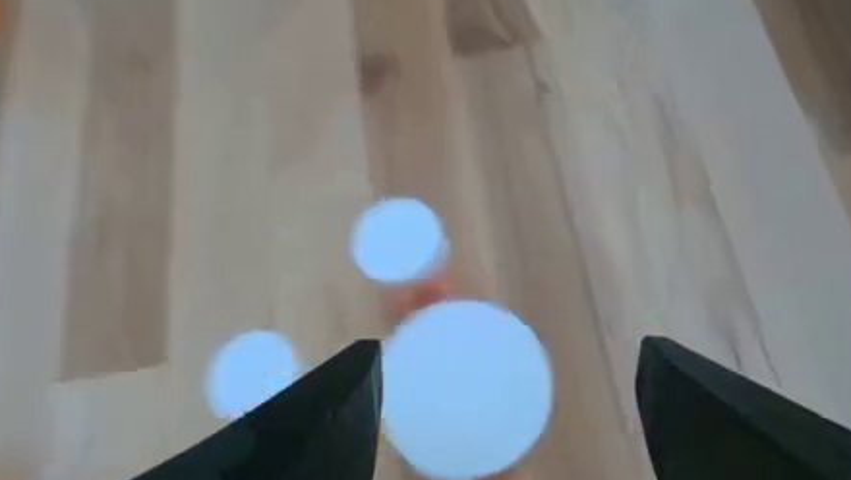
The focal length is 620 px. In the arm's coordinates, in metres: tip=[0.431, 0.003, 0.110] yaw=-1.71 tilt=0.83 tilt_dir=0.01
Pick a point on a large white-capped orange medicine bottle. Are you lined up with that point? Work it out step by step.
Large white-capped orange medicine bottle: pixel (467, 388)
Where the gripper would land if it went straight down: (527, 419)
Offset right in the image: about -0.014 m
Offset up in the image: about 0.007 m
Image right, in the arm's axes = (cos(yaw), sin(yaw)) = (cos(-1.71), sin(-1.71)) = (-0.139, -0.990)
Image up, in the arm's axes = (-sin(yaw), cos(yaw)) = (0.990, -0.139)
Move = offset right * image right + offset up * image up = -0.014 * (-0.139, -0.990) + 0.007 * (0.990, -0.139) = (0.009, 0.013) m
New position = tip + move = (0.431, 0.003) + (0.009, 0.013) = (0.440, 0.016) m
Distance to move = sqrt(0.009^2 + 0.013^2) = 0.016 m
Lined up (within 0.02 m)? 0.016 < 0.02, so yes
